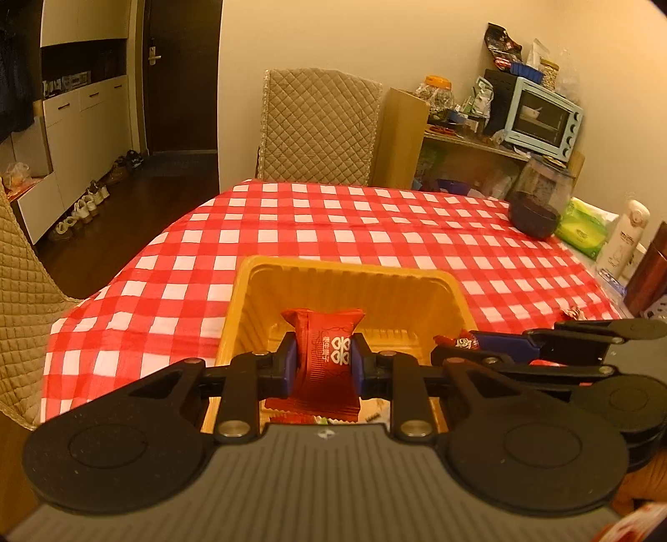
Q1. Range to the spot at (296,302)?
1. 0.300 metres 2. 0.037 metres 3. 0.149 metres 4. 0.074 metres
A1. 1. 0.300 metres

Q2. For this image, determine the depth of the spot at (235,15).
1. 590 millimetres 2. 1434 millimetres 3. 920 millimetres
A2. 3. 920 millimetres

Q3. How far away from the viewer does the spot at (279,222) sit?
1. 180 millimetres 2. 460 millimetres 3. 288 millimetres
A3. 2. 460 millimetres

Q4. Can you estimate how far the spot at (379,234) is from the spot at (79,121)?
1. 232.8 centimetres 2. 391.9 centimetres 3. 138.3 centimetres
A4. 1. 232.8 centimetres

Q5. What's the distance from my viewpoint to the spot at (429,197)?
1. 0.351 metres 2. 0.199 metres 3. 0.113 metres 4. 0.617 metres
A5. 4. 0.617 metres

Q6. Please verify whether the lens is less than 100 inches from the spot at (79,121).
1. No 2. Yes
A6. 2. Yes

